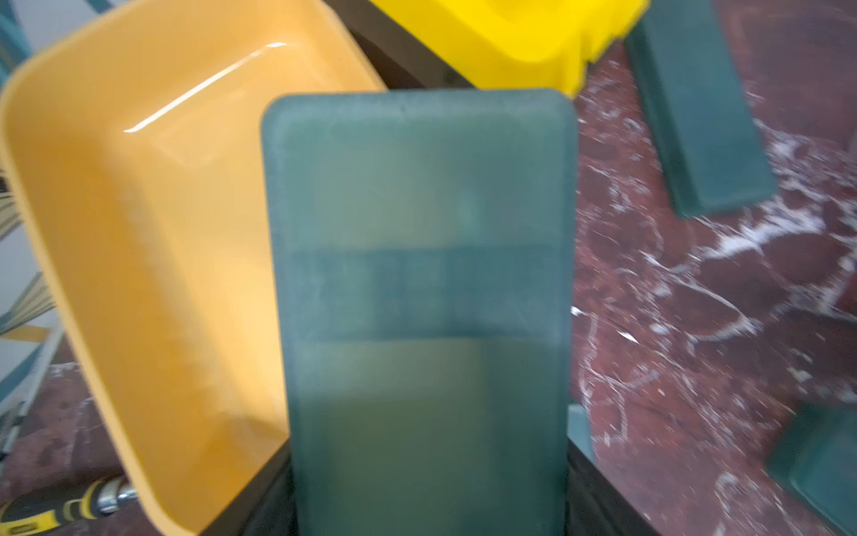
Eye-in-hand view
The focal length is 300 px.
**Question:** wrist camera vertical offset from the tool axis to the yellow tray at <132, 110>
**Answer:** 3.3 inches up.

**Question:** Estimate how far the yellow tray at <132, 110> sits to the left or right of the gripper tips.
**Answer:** Around 10.4 inches to the left.

**Question:** how far do I still have to push forward to be even with the yellow tray at <132, 110>
**Answer:** 9.3 inches forward.

